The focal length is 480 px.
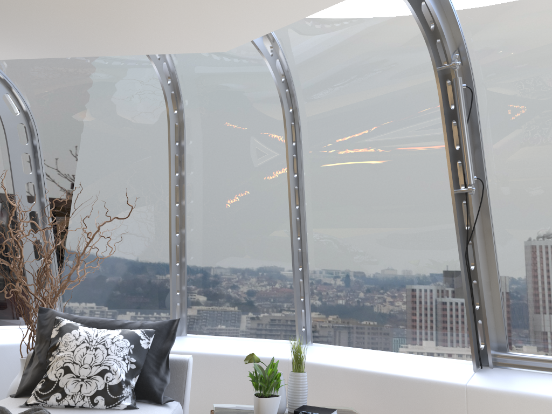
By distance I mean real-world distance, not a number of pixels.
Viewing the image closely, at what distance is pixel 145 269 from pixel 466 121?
3352mm

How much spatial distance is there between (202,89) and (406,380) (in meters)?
3.07

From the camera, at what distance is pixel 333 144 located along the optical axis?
4.32 m

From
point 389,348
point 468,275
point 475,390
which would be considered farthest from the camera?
point 389,348

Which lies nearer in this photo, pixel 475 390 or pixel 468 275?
pixel 475 390

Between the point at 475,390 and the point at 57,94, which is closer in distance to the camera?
the point at 475,390

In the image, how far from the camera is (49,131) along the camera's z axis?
4930mm

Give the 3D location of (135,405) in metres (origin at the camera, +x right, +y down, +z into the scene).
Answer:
(-0.84, 1.18, 2.86)

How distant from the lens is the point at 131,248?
492cm

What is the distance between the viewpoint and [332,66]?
4029 mm

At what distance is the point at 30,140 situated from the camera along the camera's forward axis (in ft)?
16.2

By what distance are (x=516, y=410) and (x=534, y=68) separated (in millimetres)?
2247

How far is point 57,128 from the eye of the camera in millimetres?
4908

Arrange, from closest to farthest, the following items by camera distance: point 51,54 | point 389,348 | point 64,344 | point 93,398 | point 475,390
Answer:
1. point 93,398
2. point 64,344
3. point 475,390
4. point 51,54
5. point 389,348

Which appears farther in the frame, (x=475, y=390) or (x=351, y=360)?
(x=351, y=360)

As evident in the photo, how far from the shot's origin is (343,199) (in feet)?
14.1

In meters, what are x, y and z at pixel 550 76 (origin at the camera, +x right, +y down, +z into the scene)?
(1.83, -0.87, 3.20)

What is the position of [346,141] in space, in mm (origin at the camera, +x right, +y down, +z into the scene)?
(623, -580, 4231)

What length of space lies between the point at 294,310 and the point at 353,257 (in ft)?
2.90

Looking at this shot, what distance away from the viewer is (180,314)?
16.0 feet

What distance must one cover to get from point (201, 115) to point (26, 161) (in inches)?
74.9

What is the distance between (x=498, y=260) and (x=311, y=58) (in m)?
2.19

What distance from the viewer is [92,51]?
142 inches
